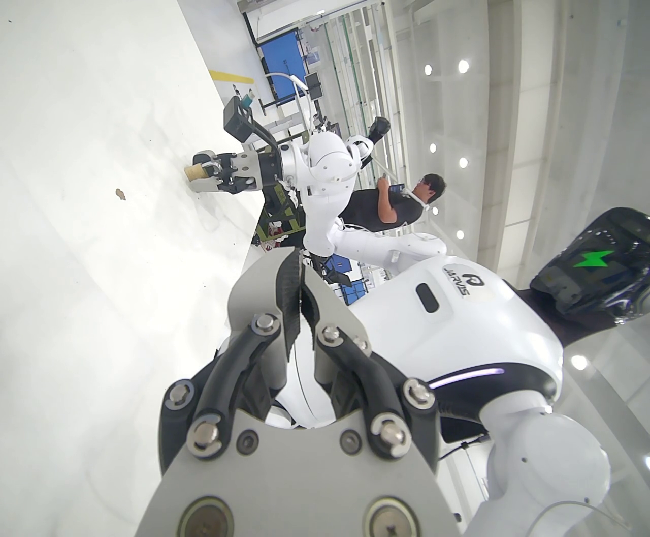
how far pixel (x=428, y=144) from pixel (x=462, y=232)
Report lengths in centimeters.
around 201.3 centimeters
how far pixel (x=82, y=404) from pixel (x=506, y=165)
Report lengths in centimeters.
around 495.5 centimeters
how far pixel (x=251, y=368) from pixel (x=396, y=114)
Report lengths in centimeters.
around 648.3 centimeters
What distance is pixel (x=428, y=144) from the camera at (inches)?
around 199.6 inches
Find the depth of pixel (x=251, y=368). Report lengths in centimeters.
around 8.0 centimeters
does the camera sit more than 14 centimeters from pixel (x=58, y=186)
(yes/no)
yes
